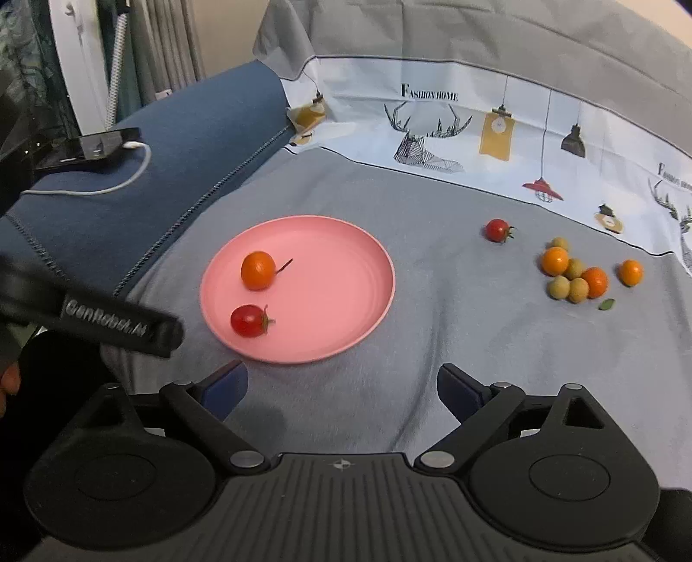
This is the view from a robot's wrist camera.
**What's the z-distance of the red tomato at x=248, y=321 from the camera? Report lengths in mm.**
287 millimetres.

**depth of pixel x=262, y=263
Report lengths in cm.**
33.1 centimetres.

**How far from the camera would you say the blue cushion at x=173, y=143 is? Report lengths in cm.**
34.5 centimetres.

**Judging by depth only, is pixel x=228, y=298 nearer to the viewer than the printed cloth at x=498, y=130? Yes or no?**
Yes.

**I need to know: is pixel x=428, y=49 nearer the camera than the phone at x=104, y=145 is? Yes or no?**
No.

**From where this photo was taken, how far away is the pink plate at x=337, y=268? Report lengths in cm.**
35.7 centimetres.

